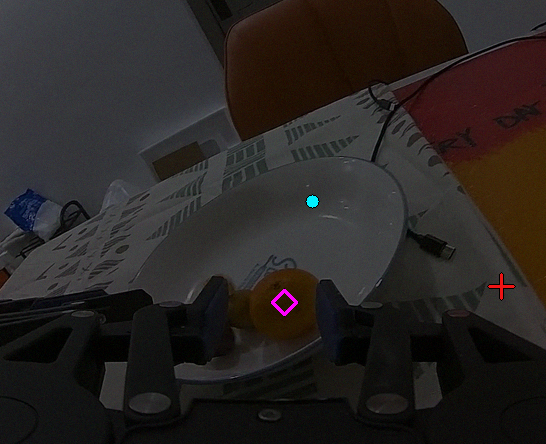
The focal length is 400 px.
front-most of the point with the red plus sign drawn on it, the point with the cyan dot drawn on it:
point with the red plus sign drawn on it
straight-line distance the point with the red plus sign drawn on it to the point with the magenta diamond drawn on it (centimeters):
11.5
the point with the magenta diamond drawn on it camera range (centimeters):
21.4
